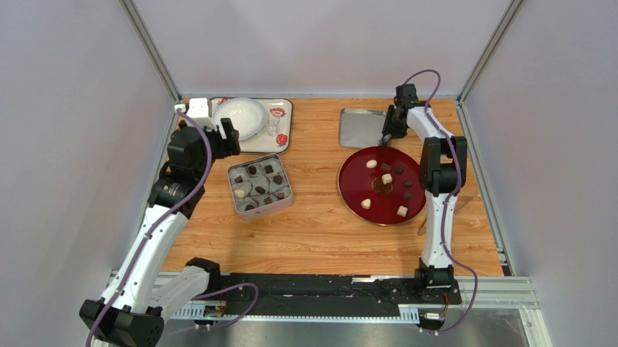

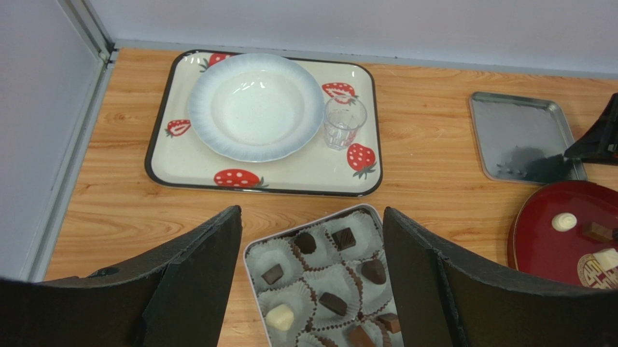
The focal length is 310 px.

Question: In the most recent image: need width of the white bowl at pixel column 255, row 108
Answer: 208 millimeters.

